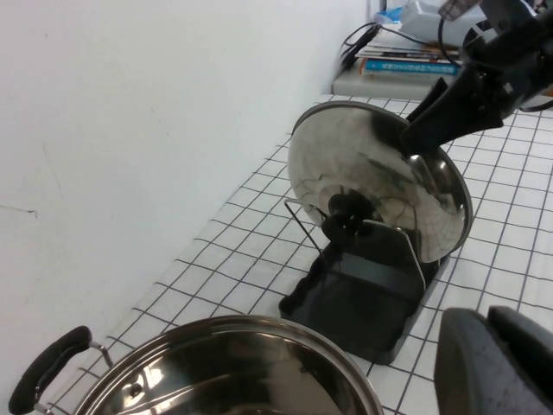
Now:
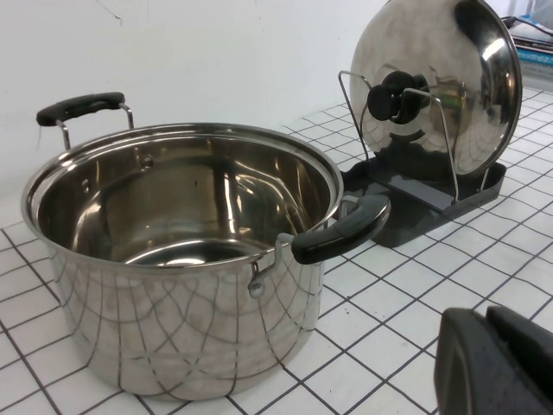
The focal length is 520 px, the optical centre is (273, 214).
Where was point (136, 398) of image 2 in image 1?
out of view
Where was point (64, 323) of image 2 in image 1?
out of view
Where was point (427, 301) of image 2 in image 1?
out of view
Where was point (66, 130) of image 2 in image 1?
[49, 412]
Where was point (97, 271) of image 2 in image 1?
out of view
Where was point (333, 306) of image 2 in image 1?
out of view
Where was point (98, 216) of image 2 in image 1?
out of view
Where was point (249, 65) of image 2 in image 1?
[171, 184]
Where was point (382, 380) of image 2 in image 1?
out of view
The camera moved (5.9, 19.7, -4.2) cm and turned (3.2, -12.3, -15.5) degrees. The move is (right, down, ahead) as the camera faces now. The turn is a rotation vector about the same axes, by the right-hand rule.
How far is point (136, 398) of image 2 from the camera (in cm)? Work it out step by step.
In image 1: out of view, so can't triangulate
Estimated depth ≈ 38.0 cm
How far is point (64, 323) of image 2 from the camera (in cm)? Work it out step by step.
In image 1: out of view, so can't triangulate
Estimated depth ≈ 44.4 cm
